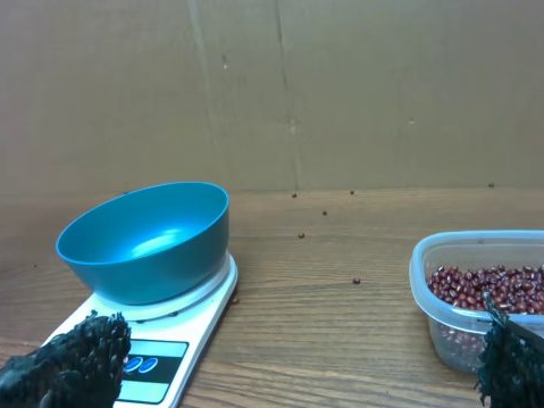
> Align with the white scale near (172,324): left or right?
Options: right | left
left
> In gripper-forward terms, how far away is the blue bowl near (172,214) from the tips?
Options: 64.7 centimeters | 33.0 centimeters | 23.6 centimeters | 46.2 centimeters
33.0 centimeters
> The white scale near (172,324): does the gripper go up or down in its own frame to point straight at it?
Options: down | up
down
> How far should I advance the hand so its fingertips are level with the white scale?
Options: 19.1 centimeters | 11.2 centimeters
19.1 centimeters
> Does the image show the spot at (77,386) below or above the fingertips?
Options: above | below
below
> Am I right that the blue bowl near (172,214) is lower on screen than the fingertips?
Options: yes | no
no
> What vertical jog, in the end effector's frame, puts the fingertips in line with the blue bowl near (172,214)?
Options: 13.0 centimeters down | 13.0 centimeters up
13.0 centimeters down
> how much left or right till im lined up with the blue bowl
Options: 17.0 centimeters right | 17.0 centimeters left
17.0 centimeters left
